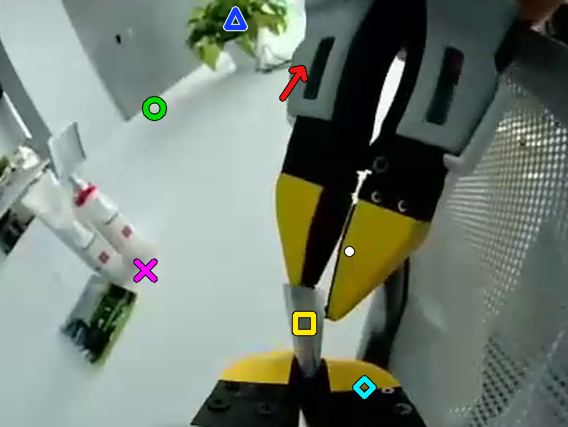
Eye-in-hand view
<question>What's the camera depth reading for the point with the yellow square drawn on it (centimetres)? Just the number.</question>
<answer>10.2</answer>
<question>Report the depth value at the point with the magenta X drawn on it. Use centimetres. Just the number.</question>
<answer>40.2</answer>
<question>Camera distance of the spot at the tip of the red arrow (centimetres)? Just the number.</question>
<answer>10.9</answer>
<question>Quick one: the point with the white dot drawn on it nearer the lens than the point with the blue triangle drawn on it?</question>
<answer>yes</answer>
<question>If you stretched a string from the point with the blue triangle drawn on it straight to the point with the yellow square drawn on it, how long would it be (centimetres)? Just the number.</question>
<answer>104.4</answer>
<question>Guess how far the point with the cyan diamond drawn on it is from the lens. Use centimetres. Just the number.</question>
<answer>8.0</answer>
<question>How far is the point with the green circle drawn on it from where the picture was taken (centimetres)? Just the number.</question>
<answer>119.8</answer>
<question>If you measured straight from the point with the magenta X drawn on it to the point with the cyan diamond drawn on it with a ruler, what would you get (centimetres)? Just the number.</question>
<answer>39.0</answer>
